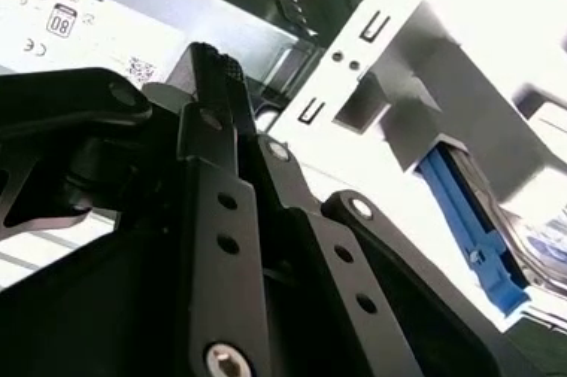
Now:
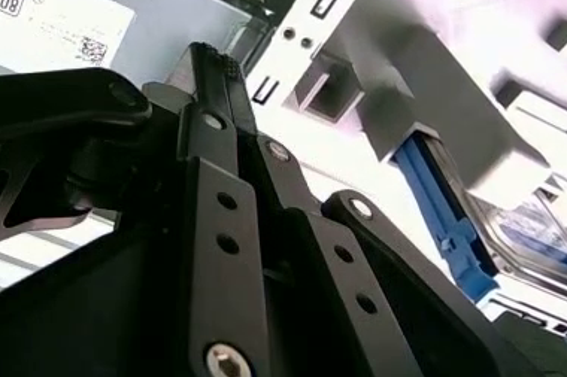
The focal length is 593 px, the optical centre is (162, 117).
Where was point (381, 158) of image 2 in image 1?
[405, 169]
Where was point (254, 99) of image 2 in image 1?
[298, 117]
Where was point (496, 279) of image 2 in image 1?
[526, 291]
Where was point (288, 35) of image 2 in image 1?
[337, 58]
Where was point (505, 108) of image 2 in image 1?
[528, 119]
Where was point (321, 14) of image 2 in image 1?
[370, 38]
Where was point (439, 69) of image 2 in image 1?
[465, 82]
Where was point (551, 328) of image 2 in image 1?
out of view
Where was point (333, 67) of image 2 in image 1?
hidden
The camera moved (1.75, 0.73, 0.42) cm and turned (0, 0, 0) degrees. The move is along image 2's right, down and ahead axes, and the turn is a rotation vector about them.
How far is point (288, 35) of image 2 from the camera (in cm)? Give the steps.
Same point in image 1: (337, 58)
Lens distortion: small
With the camera's turn undone = (337, 58) rotated by (0, 0, 0) degrees = (337, 58)
Disparity in x = 337 - 288 = 49 px
Pixels from centre = 337 - 162 = 175 px
Depth = (focal length × move right - pixels from centre × move ahead) / disparity = (593 × 1.75 - 175 × 0.42) / 49 = (1037.75 - 73.5) / 49 = 964.25 / 49 = 19.7 cm
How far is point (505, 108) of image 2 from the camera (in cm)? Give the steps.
Same point in image 1: (528, 119)
Lens distortion: small
With the camera's turn undone = (528, 119) rotated by (0, 0, 0) degrees = (528, 119)
Disparity in x = 528 - 505 = 23 px
Pixels from centre = 528 - 162 = 366 px
Depth = (focal length × move right - pixels from centre × move ahead) / disparity = (593 × 1.75 - 366 × 0.42) / 23 = (1037.75 - 153.72) / 23 = 884.03 / 23 = 38.4 cm
